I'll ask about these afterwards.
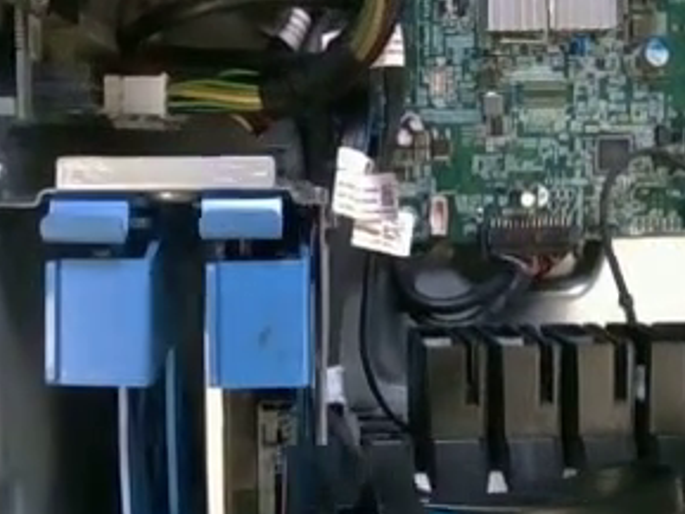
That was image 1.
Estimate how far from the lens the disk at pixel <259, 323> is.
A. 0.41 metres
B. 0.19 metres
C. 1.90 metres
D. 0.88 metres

B

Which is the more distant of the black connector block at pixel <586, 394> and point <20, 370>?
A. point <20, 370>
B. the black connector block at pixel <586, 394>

B

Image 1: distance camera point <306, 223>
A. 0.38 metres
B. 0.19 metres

B

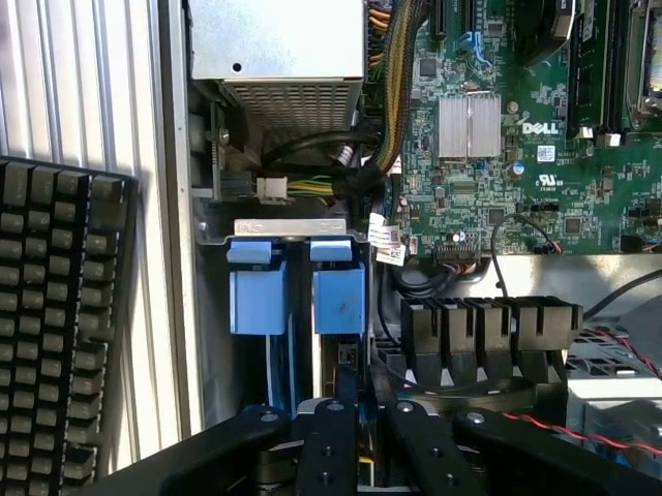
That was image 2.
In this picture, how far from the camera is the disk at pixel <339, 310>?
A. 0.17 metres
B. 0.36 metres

A

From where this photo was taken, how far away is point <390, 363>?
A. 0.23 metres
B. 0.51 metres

A

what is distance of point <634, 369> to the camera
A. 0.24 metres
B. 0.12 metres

A

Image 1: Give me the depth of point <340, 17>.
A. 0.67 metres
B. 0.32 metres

B

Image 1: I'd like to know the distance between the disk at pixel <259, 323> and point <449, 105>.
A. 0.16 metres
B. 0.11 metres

A

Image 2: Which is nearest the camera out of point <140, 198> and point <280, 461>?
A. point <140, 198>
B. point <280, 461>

B

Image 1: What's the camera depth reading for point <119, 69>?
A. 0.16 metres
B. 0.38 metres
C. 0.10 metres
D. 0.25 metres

D

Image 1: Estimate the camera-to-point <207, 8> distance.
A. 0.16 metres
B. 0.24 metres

B

